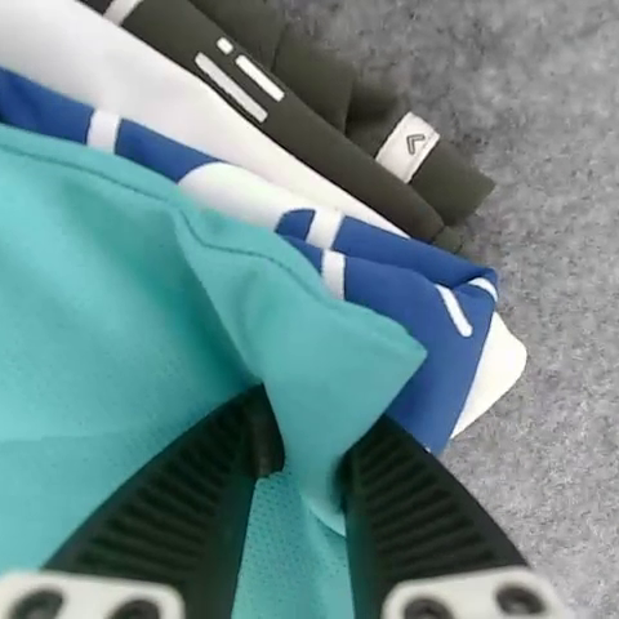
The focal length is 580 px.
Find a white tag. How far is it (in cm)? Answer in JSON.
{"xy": [405, 148], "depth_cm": 13.7}
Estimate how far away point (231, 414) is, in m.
0.121
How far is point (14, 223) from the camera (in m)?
0.114
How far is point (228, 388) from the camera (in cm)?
13.4
